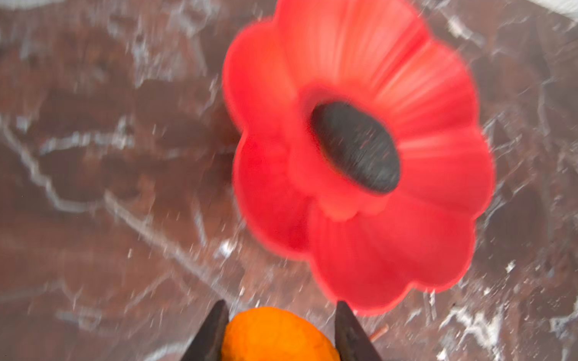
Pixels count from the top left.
Q1. Depth estimate for pixel (x=396, y=274), please. Measure in cm. No need to be exact. Spell it out.
A1. twenty centimetres

Q2. Depth estimate for pixel (x=407, y=175), please. Measure in cm. No need to be exact. Spell it out.
A2. twenty-seven centimetres

Q3. Depth estimate for pixel (x=186, y=299), please. Measure in cm. No need to be exact. Spell it out.
A3. nineteen centimetres

Q4. Depth estimate for pixel (x=490, y=210), please. Measure in cm. No need to be exact. Spell it out.
A4. thirty-two centimetres

Q5. Depth estimate for pixel (x=549, y=330), please. Measure in cm. No need to be exact. Spell it out.
A5. thirty-two centimetres

Q6. Depth estimate for pixel (x=362, y=298), please. Measure in cm. No need to be exact. Spell it out.
A6. eighteen centimetres

